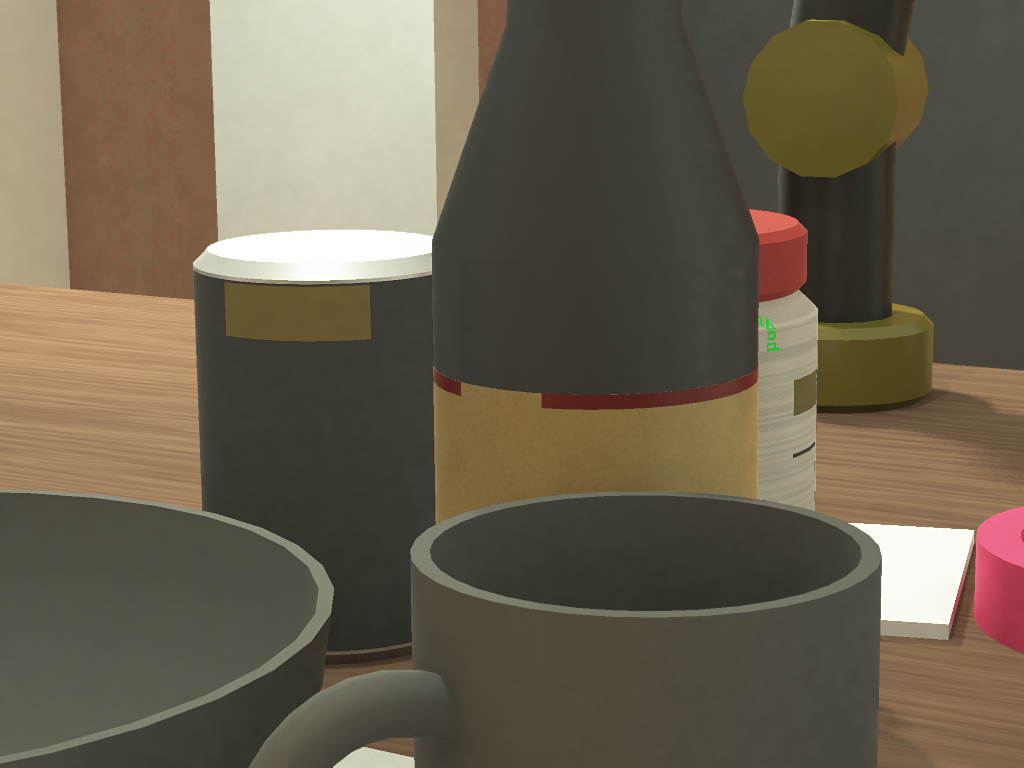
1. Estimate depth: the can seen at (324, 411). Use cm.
~60.2 centimeters
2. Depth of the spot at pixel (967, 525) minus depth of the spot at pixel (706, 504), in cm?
~37.2 centimeters
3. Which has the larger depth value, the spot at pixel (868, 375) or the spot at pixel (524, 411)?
the spot at pixel (868, 375)
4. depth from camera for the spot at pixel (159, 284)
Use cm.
~449.7 centimeters
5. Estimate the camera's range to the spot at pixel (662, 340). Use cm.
~39.4 centimeters
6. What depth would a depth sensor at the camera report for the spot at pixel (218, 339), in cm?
~61.1 centimeters
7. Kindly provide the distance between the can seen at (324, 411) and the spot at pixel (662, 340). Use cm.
~22.2 centimeters
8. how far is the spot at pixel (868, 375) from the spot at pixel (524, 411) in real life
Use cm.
~54.6 centimeters
